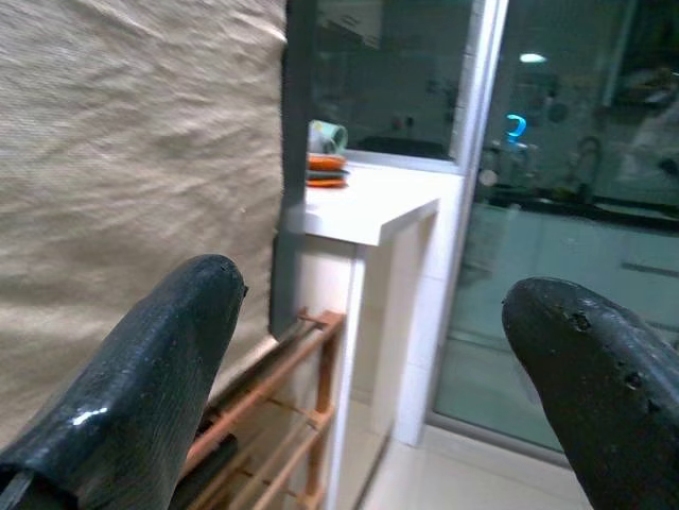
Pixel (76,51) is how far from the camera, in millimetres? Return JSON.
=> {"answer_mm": 236}
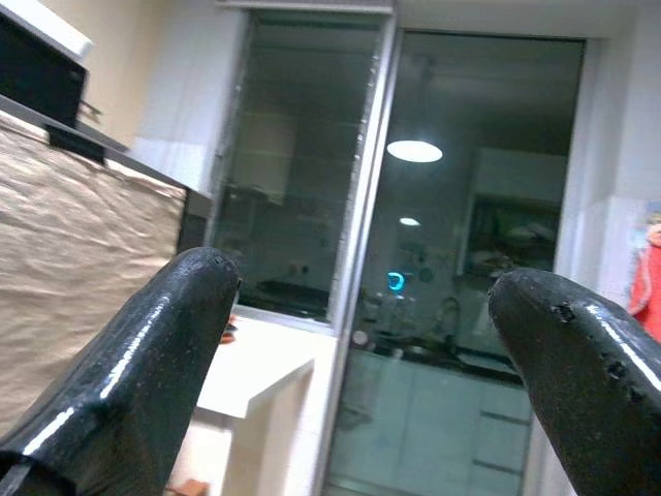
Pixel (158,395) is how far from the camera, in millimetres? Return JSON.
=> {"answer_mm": 64}
